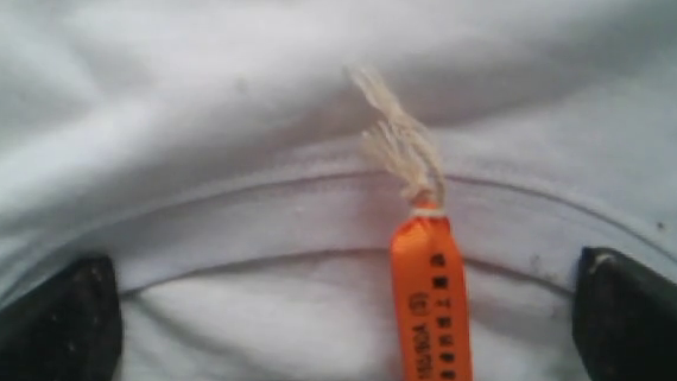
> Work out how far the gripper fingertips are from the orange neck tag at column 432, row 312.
18 mm.
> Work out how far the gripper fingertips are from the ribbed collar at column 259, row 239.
21 mm.
